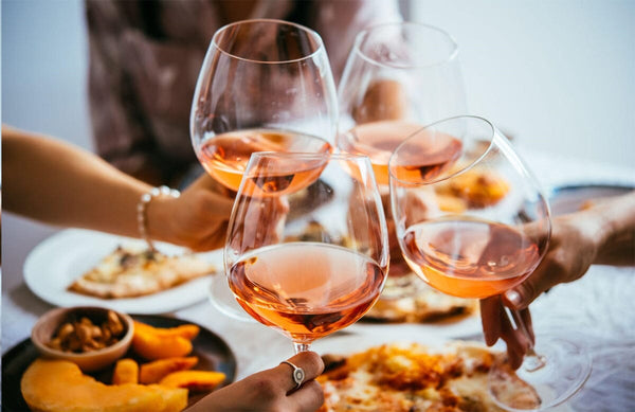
Question: Which lies at a shorter distance from the camera: the stemmed wine glass at <259, 106> or the pizza slice at <139, 273>?
A: the pizza slice
B: the stemmed wine glass
Answer: B: the stemmed wine glass

Question: Which is the longer object end to end, the stemmed wine glass at <259, 106> or the wooden bowl at <83, 357>?
A: the stemmed wine glass
B: the wooden bowl
Answer: A: the stemmed wine glass

Question: What's the end-to-end length of the pizza slice at <139, 273>?
A: 465 millimetres
B: 149 millimetres
C: 263 millimetres
D: 822 millimetres
Answer: B: 149 millimetres

Question: the stemmed wine glass at <259, 106> broader than 54 millimetres
A: Yes
B: No
Answer: A: Yes

